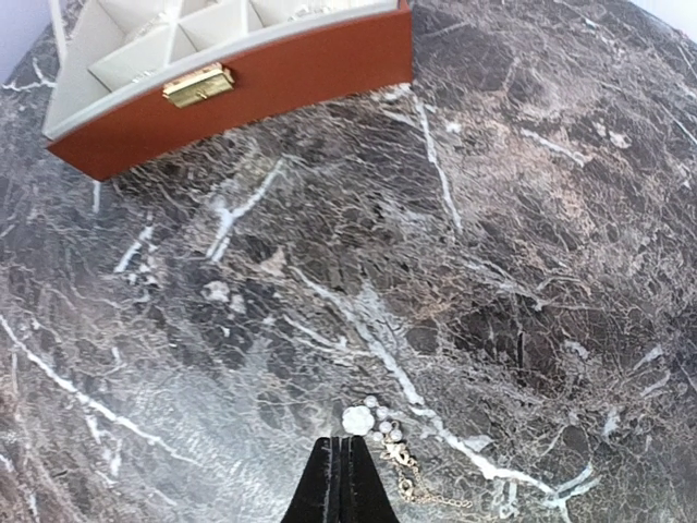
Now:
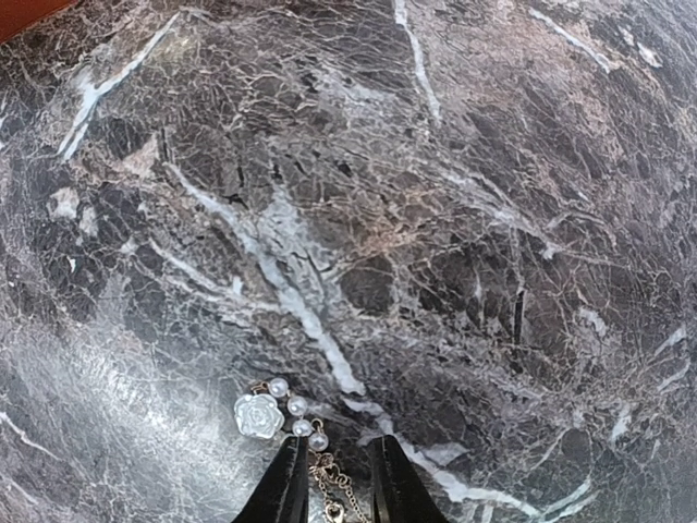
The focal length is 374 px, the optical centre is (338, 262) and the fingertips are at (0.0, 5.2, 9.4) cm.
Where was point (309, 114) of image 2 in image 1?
[380, 233]
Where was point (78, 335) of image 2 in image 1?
[231, 377]
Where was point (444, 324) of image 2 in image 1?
[471, 357]
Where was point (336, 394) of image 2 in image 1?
[406, 405]
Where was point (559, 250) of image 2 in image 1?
[546, 303]
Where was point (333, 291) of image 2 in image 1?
[402, 341]
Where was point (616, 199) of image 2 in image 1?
[590, 262]
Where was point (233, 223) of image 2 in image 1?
[338, 304]
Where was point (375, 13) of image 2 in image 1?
[415, 156]
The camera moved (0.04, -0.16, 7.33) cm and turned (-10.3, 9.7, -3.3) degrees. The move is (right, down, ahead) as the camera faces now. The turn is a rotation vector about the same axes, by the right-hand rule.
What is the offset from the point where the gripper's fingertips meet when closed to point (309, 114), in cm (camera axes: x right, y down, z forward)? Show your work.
Same point in image 1: (380, 233)
Lens distortion: too large to triangulate
Estimated depth: about 11.1 cm
Right of the camera: about -0.9 cm
Down from the camera: about -4.6 cm
From the fingertips = (right, down, depth) - fingertips = (-0.9, -4.6, 11.1) - (0.0, 5.2, 9.4) = (-0.9, -9.8, 1.7) cm
Between the fingers? no
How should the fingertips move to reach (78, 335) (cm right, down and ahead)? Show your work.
Same point in image 1: (231, 377)
Lens distortion: too large to triangulate
Estimated depth: about 10.6 cm
Right of the camera: about -9.0 cm
Down from the camera: about 2.5 cm
From the fingertips = (right, down, depth) - fingertips = (-9.0, 2.5, 10.6) - (0.0, 5.2, 9.4) = (-9.0, -2.7, 1.2) cm
Between the fingers? no
